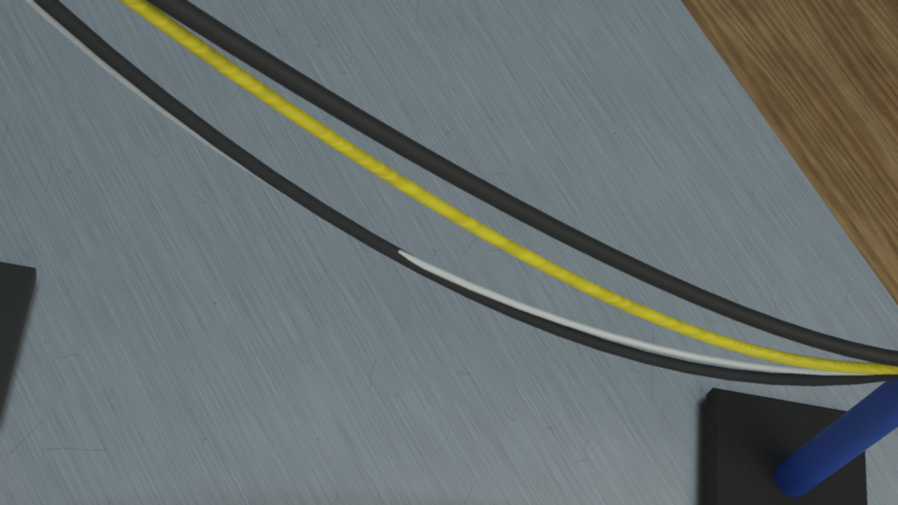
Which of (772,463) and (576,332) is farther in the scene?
(772,463)

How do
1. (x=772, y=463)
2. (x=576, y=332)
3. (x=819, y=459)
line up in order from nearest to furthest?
1. (x=576, y=332)
2. (x=819, y=459)
3. (x=772, y=463)

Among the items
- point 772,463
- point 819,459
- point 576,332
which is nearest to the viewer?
point 576,332

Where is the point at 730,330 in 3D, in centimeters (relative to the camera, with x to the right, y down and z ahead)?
(17.0, 4.7, 88.2)

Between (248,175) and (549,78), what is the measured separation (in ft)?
0.686

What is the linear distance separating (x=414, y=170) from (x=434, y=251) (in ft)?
0.182

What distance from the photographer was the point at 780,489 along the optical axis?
0.823 metres

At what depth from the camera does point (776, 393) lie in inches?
34.21

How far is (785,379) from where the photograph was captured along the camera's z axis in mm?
707

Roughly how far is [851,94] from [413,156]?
1.700 m

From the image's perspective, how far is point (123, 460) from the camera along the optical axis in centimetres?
76.9

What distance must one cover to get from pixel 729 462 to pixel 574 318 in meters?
0.122

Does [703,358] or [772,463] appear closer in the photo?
[703,358]

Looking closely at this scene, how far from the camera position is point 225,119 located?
34.41 inches

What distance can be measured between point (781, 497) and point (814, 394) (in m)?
0.080

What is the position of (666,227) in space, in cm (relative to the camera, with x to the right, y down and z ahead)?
(13.5, -1.5, 90.5)

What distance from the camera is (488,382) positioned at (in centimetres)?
83.3

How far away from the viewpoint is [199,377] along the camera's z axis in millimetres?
798

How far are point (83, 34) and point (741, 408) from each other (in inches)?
18.80

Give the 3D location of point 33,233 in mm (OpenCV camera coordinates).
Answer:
(-232, -10, 815)

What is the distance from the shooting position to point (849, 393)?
879 millimetres

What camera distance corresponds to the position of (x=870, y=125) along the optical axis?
6.938 feet

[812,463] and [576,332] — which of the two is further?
[812,463]
